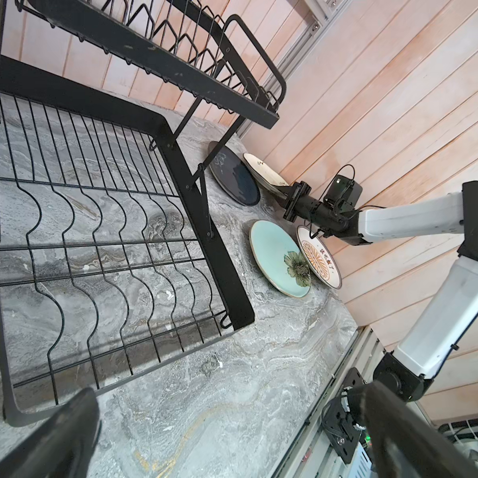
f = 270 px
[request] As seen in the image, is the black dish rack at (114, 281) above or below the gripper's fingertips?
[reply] above
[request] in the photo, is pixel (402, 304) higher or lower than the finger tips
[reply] higher
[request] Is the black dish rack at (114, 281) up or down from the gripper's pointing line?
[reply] down
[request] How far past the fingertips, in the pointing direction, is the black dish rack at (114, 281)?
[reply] about 24.2cm
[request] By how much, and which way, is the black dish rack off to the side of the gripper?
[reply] left 15.0cm
